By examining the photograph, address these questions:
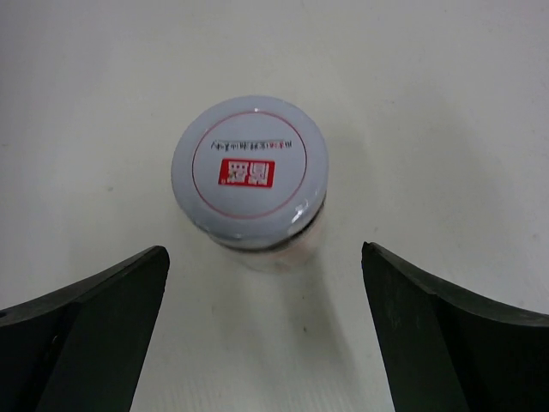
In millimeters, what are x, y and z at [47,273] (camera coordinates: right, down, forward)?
(-152, 43, 224)

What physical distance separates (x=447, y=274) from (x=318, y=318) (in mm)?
80

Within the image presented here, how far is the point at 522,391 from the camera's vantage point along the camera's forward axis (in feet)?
0.185

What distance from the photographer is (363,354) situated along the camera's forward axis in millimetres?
189

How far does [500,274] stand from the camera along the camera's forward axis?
0.193 metres

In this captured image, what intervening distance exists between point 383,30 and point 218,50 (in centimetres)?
12.7

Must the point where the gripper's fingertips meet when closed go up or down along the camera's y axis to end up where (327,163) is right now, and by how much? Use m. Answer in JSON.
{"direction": "up", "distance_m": 0.036}

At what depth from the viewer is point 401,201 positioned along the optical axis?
21.2 centimetres

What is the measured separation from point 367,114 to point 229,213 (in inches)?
5.98

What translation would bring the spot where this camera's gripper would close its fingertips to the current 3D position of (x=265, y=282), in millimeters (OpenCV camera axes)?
(-1, 26, 57)

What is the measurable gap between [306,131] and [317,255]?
0.329 feet

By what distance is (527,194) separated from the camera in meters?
0.205

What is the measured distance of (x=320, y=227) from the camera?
0.699ft

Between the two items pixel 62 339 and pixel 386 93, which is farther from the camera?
pixel 386 93

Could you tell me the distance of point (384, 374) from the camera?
185mm

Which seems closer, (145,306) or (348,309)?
(145,306)

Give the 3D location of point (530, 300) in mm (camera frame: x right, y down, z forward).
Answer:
(142, 52, 188)

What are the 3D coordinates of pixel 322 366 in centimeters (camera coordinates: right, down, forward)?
(2.6, 8.9, 18.9)

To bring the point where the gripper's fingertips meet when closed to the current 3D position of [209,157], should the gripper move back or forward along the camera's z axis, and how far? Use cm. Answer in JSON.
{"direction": "back", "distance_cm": 2.0}

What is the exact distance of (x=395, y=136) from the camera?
22.6 cm

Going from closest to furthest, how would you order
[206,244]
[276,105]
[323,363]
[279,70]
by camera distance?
[276,105] → [323,363] → [206,244] → [279,70]

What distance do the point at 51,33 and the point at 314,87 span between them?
0.236m

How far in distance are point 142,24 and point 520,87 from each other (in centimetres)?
29.1

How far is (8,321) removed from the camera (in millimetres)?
70

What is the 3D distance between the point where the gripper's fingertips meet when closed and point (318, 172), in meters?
0.046

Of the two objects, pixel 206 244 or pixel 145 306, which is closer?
pixel 145 306

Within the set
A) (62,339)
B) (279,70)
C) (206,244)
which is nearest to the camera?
(62,339)
